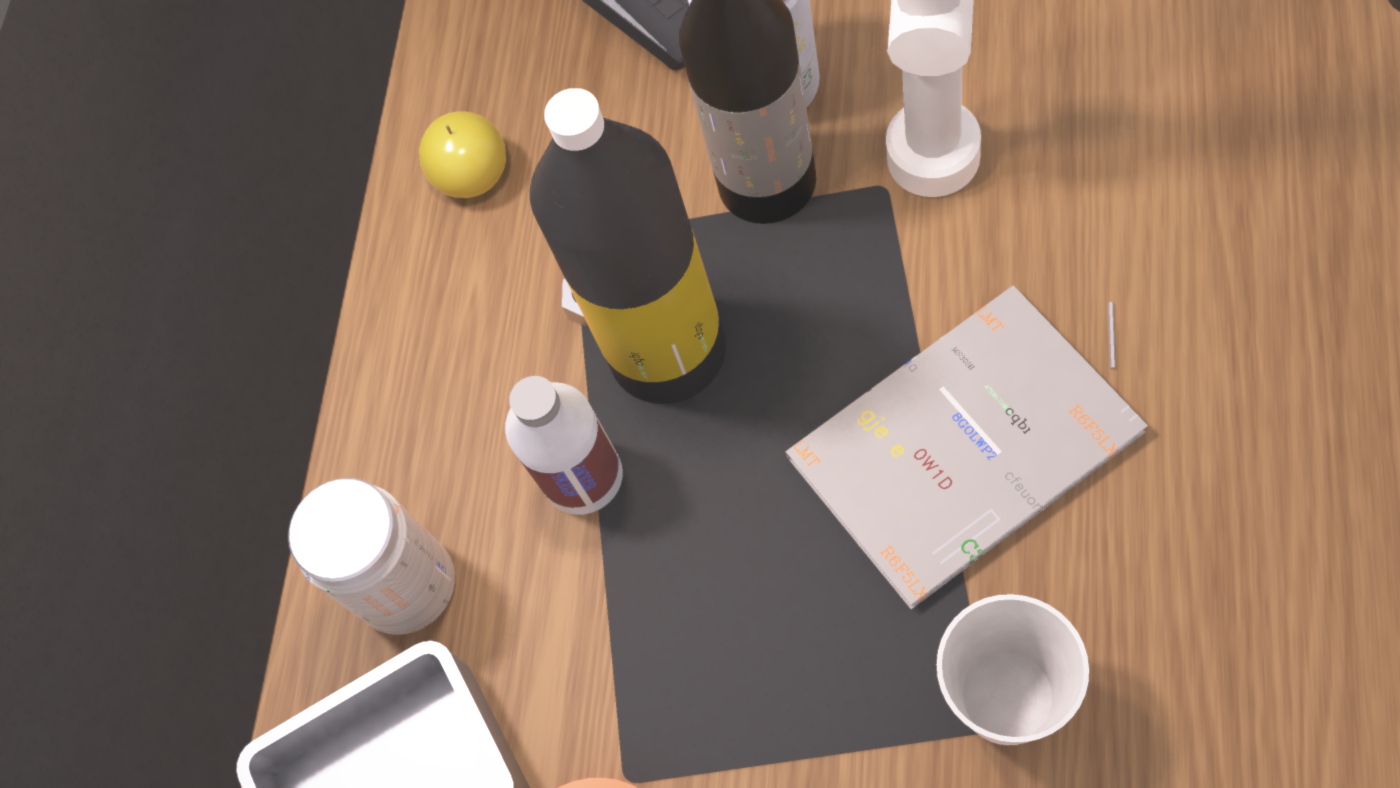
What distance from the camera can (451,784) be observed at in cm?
100.6

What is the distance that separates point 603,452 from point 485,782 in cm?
23.3

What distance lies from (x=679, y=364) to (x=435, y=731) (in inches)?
11.78

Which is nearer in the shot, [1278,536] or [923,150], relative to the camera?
[1278,536]

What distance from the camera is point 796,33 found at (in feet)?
3.561

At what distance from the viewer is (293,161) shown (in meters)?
1.466

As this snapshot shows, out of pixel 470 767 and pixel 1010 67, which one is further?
pixel 1010 67

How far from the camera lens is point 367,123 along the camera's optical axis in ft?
5.384

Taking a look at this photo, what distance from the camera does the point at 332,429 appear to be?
1.128m

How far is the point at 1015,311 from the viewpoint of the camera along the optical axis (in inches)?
42.04

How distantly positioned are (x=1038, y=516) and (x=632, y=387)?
0.974ft

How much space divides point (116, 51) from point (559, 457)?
0.503 metres

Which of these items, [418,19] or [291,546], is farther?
[418,19]

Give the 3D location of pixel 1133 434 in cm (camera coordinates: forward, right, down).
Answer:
(101.9, 29.3, 2.7)

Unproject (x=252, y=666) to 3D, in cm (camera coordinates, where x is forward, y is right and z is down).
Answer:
(141.4, -41.9, 25.5)

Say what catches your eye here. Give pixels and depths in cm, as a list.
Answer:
- bottle (627, 251): 89.0 cm
- book (964, 445): 103.4 cm

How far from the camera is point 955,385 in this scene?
105.3 centimetres

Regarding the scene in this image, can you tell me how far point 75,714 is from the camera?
113.2 centimetres
